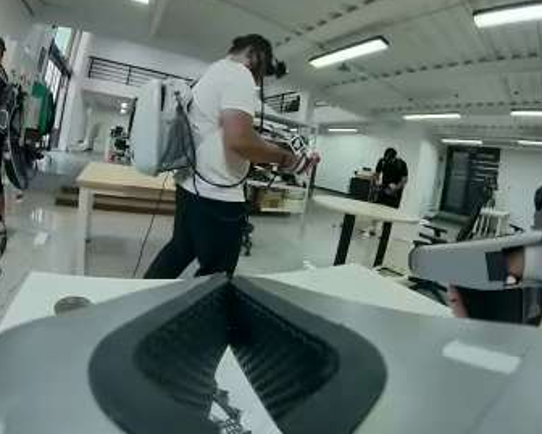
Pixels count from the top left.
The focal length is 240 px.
<question>How far do you reckon the surface at (x=263, y=25) is from the surface at (x=431, y=41)?</question>
<answer>215 centimeters.</answer>
<question>Which one is closer to the lens, the surface at (x=412, y=81) or the surface at (x=152, y=181), in this image?</question>
<answer>The surface at (x=152, y=181).</answer>
<question>which one closer to camera, the surface at (x=263, y=25) or the surface at (x=186, y=37)?</question>
<answer>The surface at (x=263, y=25).</answer>
<question>Measure the surface at (x=186, y=37) to the surface at (x=197, y=4), straight line.</question>
<answer>102 centimeters.</answer>
<question>Would you say the surface at (x=431, y=41) lies more than 90 centimeters from where the camera is? Answer yes or no.</question>
<answer>Yes.</answer>
<question>What is the depth value of the surface at (x=197, y=4)?</question>
<answer>206 centimeters.</answer>
